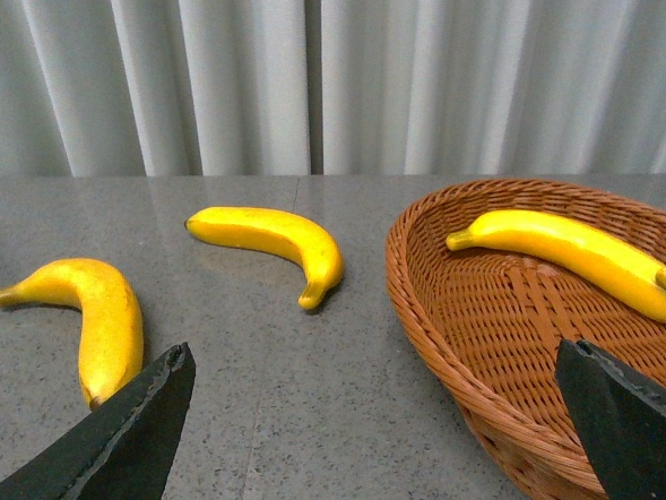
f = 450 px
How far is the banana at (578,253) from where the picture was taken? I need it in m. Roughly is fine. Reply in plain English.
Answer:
The banana at (578,253) sits 0.38 meters from the camera.
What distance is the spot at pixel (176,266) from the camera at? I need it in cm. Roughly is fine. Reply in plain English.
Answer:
Measured from the camera, the spot at pixel (176,266) is 43 centimeters away.
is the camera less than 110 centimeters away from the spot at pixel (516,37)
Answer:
yes
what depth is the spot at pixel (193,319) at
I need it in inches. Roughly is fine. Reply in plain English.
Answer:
In camera coordinates, the spot at pixel (193,319) has a depth of 14 inches.
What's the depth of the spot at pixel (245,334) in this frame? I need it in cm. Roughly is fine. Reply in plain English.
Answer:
The estimated depth of the spot at pixel (245,334) from the camera is 35 centimeters.
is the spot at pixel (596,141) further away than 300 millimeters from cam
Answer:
yes
